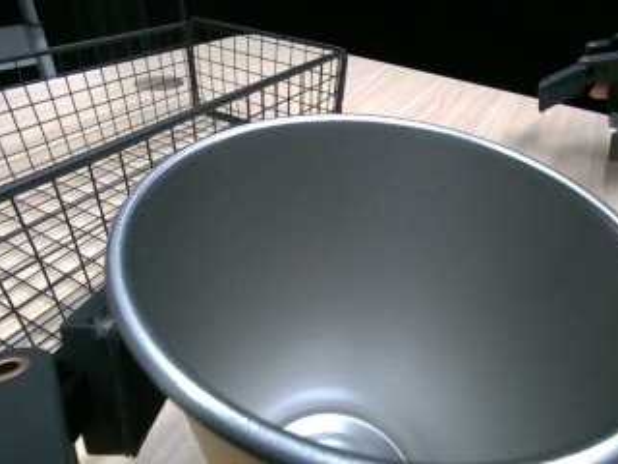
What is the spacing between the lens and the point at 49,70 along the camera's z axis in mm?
1746

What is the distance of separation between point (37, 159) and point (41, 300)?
0.500 ft

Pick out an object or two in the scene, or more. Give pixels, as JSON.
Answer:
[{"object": "basket", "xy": [37, 165]}]

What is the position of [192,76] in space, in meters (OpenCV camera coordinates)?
(-0.102, -0.136, 0.372)

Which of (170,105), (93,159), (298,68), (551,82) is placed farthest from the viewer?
(170,105)

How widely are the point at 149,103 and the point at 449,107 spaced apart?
300 mm

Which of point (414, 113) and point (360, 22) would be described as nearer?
point (414, 113)

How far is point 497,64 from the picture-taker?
63.8cm

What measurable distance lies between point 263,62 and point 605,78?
0.366 meters

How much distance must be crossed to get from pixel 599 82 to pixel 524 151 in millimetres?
75

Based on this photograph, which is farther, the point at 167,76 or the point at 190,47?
the point at 167,76

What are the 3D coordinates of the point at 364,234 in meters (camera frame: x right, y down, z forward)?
(0.014, 0.001, 0.104)

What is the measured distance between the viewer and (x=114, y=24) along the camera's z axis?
7.273ft

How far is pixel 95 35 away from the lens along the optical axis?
217.3 cm

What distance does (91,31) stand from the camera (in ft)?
7.059

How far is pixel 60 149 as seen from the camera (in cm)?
32.0

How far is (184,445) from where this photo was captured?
149 millimetres

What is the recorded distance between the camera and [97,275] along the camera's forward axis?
21.5 centimetres
